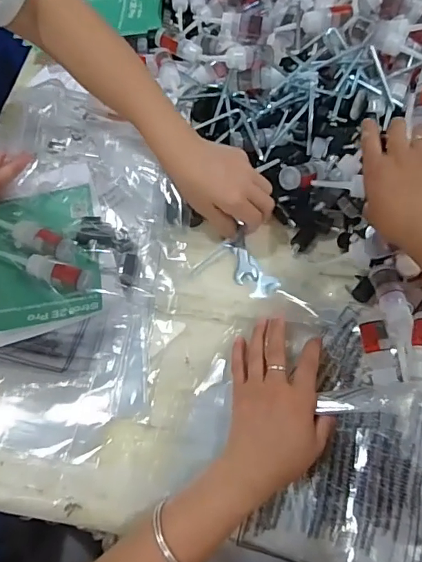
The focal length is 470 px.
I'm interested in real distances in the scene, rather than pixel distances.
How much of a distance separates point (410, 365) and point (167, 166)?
32.1 centimetres

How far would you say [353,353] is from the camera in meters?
0.49

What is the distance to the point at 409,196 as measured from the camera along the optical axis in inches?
16.67

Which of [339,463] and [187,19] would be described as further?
[187,19]

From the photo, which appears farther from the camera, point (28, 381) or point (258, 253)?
point (258, 253)

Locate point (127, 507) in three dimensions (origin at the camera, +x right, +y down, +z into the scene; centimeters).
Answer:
(-7.7, 20.9, 43.5)

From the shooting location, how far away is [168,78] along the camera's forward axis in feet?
2.13

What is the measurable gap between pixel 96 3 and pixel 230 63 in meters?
0.28

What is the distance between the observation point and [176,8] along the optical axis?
733mm

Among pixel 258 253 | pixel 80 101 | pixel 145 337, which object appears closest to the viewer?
pixel 145 337

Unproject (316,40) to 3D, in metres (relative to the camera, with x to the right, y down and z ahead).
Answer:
(0.136, -0.309, 0.611)

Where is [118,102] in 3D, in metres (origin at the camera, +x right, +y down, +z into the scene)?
(-0.098, -0.190, 0.502)

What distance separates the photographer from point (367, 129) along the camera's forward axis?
0.48 metres

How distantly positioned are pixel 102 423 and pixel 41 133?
0.35 m

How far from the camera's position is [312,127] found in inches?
22.37

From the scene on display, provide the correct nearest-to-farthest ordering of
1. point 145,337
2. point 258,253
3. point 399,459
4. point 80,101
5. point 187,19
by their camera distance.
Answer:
point 399,459
point 145,337
point 258,253
point 80,101
point 187,19

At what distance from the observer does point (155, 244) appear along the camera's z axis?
1.781 ft

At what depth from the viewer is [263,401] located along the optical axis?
44.1cm

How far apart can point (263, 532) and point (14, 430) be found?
252 mm

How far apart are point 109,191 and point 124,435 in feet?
0.93

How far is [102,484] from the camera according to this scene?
0.44m

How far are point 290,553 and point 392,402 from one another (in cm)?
16.8

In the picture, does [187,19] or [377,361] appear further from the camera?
[187,19]
